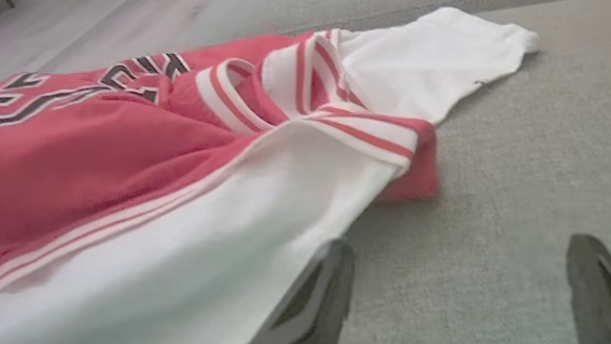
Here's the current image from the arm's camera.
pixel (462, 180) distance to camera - 0.21 meters
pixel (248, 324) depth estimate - 0.18 meters
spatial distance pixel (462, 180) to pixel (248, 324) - 0.10 meters
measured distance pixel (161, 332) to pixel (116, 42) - 1.96 meters
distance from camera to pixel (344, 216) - 0.18 meters
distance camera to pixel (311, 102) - 0.25 meters
